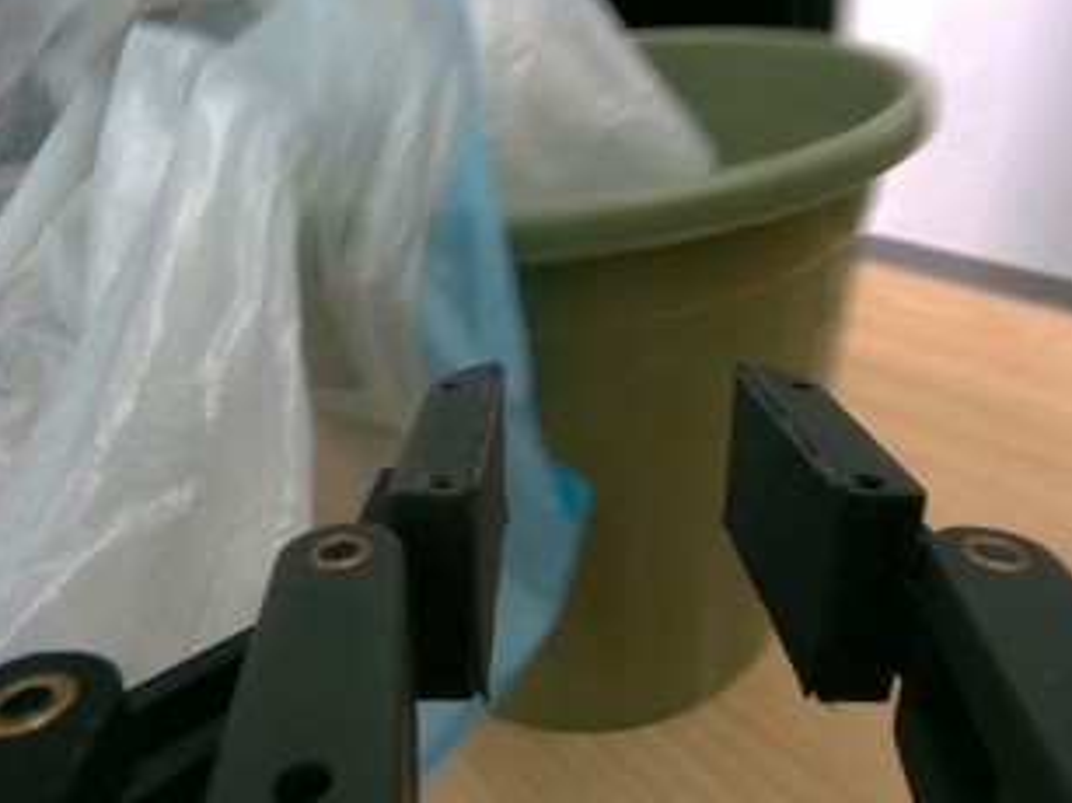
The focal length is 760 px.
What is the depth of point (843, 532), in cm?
7.5
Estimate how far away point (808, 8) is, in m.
1.433
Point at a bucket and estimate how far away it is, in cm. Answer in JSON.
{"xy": [689, 315], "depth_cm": 17.0}
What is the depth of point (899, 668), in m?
0.077
